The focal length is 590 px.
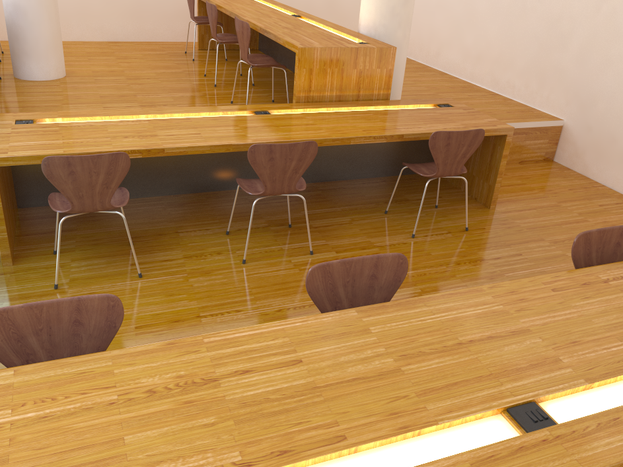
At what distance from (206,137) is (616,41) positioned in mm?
3367

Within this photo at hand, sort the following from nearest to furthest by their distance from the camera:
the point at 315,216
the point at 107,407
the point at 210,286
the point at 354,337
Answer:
1. the point at 107,407
2. the point at 354,337
3. the point at 210,286
4. the point at 315,216

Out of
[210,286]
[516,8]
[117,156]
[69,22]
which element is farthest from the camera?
[69,22]

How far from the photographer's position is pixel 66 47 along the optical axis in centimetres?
632

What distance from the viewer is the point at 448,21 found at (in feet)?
21.2

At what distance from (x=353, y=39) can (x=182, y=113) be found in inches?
62.4

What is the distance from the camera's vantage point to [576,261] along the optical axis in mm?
2357

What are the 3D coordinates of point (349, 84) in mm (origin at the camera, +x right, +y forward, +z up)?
(270, 4202, 1068)

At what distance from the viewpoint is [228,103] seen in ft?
15.8

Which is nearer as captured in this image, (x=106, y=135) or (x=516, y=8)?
(x=106, y=135)

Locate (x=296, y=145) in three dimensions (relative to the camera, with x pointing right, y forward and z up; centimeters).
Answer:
(-8, 305, 46)

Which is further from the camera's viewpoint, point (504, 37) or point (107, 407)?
point (504, 37)

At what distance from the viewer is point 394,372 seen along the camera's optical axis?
1.63 m

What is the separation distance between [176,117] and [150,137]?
0.48 meters

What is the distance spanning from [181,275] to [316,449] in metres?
1.90

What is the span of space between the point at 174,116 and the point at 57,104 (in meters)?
1.35

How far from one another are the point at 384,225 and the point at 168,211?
141 cm

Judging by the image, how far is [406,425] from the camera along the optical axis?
57.4 inches

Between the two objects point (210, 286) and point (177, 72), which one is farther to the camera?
point (177, 72)

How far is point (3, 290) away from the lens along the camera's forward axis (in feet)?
9.41

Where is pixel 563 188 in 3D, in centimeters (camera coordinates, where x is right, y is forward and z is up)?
(200, 468, 36)

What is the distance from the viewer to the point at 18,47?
488 cm

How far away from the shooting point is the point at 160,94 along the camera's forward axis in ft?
16.1
